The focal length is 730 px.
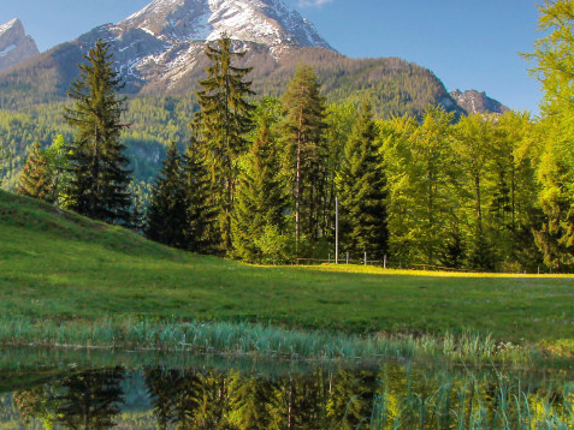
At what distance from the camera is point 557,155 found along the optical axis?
54.2 metres

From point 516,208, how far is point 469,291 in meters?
43.6

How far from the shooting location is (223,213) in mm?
63289

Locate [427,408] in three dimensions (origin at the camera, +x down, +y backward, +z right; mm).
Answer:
(2939, -11121, 2084)

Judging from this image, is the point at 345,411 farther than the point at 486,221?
No

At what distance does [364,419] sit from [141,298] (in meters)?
13.6

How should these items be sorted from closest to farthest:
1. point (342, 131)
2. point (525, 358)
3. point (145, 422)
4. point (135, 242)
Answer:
point (145, 422)
point (525, 358)
point (135, 242)
point (342, 131)

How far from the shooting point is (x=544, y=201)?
6160 cm

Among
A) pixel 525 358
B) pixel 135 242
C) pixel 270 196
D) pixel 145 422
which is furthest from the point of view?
pixel 270 196

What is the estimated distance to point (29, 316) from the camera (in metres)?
19.0

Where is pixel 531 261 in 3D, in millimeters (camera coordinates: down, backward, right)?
(4199, -66145, 20994)

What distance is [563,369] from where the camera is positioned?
49.9 ft

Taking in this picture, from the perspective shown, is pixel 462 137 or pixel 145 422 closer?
pixel 145 422

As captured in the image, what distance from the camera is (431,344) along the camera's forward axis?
55.7 feet

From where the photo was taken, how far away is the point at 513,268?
215 feet

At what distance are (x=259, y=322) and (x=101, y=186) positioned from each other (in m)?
47.3

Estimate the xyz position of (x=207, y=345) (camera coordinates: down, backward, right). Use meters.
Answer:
(3.05, -16.80, -1.87)

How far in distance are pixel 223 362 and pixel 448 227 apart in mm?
55086

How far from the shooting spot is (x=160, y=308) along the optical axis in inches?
843

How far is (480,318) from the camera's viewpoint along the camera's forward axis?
2009 centimetres

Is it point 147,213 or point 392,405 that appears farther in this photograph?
point 147,213

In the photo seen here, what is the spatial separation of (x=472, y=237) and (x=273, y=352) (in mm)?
55751

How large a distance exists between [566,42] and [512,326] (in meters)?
40.7
